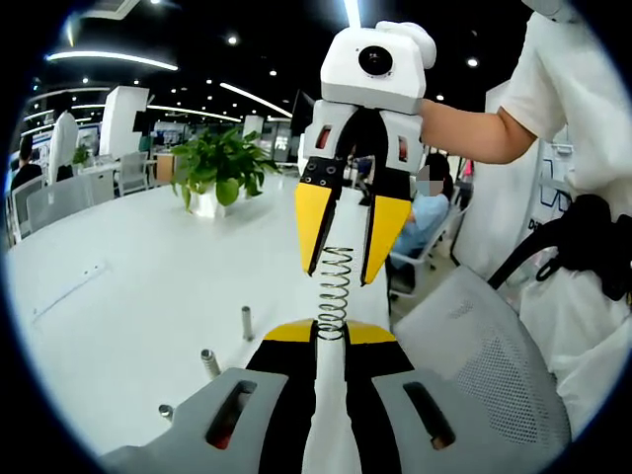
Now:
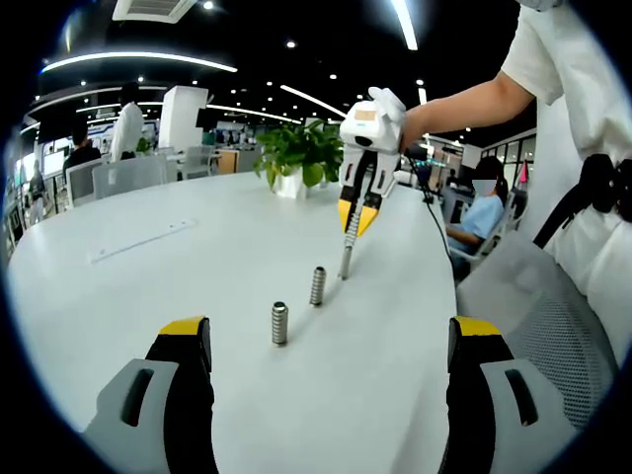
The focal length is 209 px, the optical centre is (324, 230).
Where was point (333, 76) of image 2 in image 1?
[273, 72]
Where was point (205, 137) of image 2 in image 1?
[142, 142]
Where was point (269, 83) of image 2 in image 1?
[208, 81]
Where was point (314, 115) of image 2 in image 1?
[254, 112]
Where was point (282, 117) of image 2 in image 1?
[222, 115]
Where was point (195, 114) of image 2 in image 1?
[132, 117]
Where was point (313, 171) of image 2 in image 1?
[227, 187]
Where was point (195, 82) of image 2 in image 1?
[136, 82]
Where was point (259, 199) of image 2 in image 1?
[174, 224]
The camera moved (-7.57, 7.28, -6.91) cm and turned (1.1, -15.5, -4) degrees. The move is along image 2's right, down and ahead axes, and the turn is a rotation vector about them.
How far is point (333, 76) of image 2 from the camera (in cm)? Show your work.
In image 1: (273, 72)
Lens distortion: too large to triangulate
Estimated depth: about 389.0 cm
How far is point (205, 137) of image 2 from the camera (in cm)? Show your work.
In image 1: (142, 142)
Lens distortion: too large to triangulate
Estimated depth: about 313.6 cm
